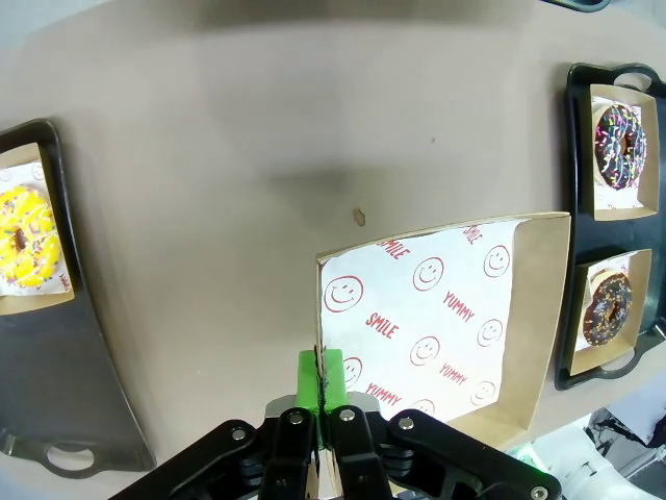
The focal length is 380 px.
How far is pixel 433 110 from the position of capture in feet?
1.037

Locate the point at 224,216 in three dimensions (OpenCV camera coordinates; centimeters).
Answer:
(-9.3, -3.3, 31.6)

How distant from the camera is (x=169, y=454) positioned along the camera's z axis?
373 millimetres

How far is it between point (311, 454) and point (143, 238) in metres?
0.286

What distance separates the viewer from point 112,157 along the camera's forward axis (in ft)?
0.947

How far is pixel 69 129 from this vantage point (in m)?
0.275

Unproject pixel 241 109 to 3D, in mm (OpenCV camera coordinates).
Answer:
(-76, -122, 295)

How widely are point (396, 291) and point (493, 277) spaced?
0.061 meters

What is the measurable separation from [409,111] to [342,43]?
8.5cm

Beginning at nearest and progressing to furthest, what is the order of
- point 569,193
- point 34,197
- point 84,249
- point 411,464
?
point 411,464, point 34,197, point 84,249, point 569,193

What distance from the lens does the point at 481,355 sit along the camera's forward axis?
0.198 metres

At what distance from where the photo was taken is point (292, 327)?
0.351m

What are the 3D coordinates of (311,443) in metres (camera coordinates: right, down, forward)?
(-0.005, 0.050, 0.092)

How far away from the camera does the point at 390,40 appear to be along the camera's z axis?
295mm

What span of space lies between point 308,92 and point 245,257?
0.506 ft

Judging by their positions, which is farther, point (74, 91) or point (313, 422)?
point (74, 91)

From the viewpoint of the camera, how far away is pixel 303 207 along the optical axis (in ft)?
1.061

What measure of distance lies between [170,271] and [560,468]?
2.493 feet

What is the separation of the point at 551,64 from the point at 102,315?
53.0cm

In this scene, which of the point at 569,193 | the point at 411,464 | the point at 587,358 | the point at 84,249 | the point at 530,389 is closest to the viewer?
the point at 411,464

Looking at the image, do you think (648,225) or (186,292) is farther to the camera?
(648,225)

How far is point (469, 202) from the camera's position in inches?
13.47

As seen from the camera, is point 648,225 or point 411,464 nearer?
point 411,464
